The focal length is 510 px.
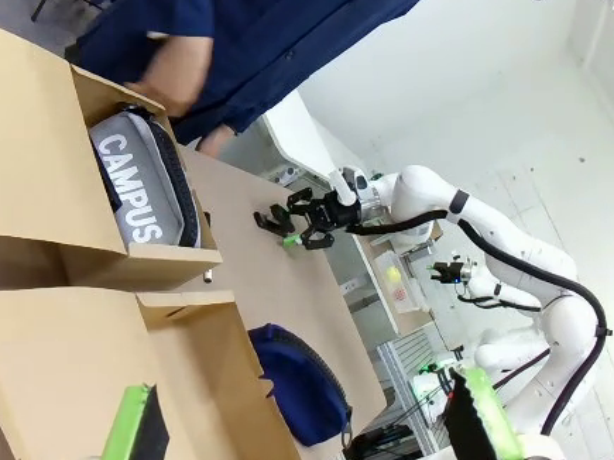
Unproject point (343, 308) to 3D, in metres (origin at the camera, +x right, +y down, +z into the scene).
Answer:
(0.090, 0.190, 1.235)

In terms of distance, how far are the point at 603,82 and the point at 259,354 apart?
143.26 inches

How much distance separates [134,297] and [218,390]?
0.228 metres

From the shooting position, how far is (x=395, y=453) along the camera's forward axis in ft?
7.670

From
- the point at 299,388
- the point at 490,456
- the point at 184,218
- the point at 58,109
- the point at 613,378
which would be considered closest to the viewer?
the point at 490,456

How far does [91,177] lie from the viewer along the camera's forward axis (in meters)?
0.466

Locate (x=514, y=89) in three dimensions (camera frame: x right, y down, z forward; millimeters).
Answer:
(1536, -1047, 3491)

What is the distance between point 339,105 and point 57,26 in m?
1.823

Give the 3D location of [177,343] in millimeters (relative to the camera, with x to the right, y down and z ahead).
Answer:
(-157, 137, 596)

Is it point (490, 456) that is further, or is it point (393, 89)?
point (393, 89)

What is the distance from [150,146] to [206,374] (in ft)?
0.952

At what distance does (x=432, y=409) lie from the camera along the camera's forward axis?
1943 mm

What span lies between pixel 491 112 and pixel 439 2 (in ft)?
3.724

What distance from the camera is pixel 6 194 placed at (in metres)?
0.330

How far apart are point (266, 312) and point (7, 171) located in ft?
1.861

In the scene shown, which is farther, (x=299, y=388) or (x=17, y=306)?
(x=299, y=388)

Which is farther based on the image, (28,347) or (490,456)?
(28,347)

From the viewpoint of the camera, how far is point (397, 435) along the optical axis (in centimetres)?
234.9

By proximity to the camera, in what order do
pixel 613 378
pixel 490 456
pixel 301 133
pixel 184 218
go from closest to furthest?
pixel 490 456, pixel 184 218, pixel 301 133, pixel 613 378

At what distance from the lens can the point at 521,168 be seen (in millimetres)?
3378

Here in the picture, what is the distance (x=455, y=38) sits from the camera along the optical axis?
297.8 cm

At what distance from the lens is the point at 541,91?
3426 mm

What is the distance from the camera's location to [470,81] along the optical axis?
3434mm
